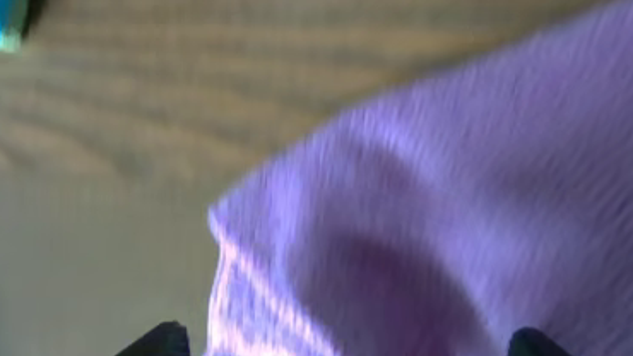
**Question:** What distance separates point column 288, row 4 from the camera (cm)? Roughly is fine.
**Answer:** Its depth is about 16 cm.

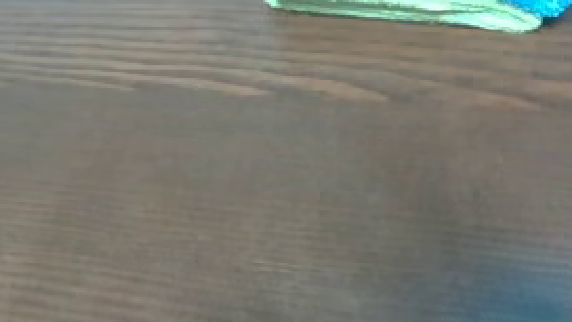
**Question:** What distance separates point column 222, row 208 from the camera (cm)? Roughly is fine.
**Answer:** Its depth is about 28 cm.

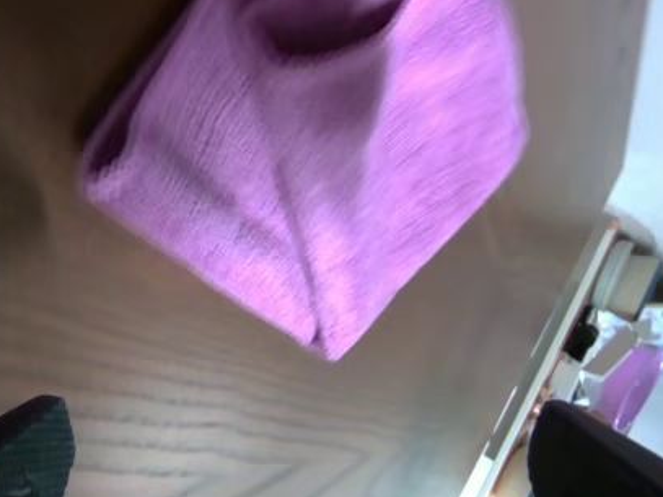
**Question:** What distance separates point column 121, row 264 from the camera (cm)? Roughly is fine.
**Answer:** Its depth is about 14 cm.

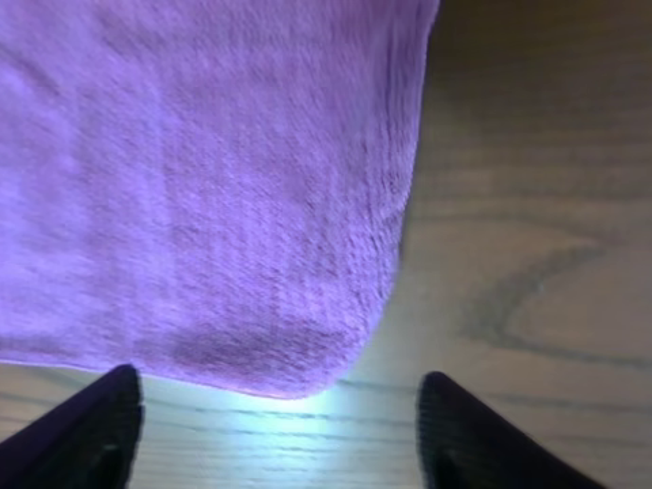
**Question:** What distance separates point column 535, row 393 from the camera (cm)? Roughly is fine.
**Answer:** Its depth is about 20 cm.

